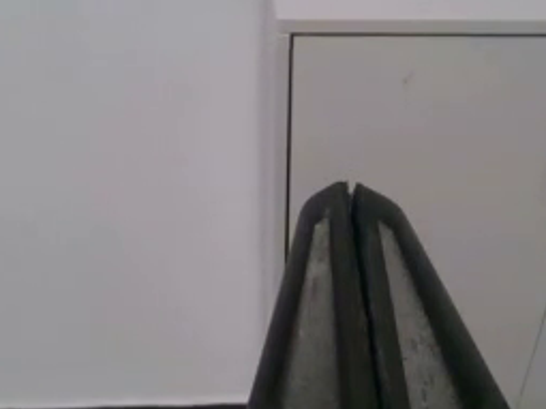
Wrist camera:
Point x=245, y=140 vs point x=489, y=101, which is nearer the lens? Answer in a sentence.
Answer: Point x=489, y=101 is nearer.
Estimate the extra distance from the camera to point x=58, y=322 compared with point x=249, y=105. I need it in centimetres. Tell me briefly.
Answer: Looks like 13.0 cm.
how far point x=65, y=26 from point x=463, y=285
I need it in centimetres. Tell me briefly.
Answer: Roughly 39.9 cm.
